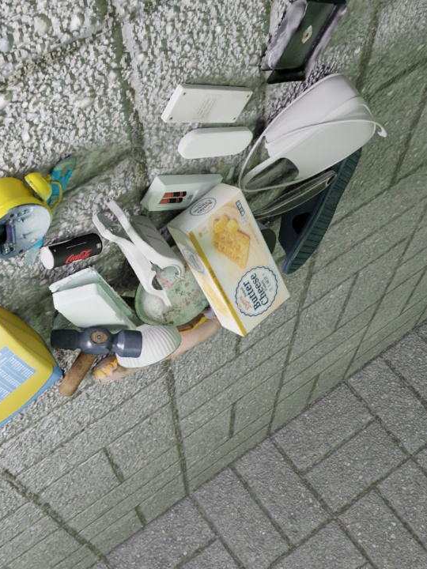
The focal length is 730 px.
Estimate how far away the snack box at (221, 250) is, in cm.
106.7
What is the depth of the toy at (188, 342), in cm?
134.3
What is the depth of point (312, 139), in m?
1.049
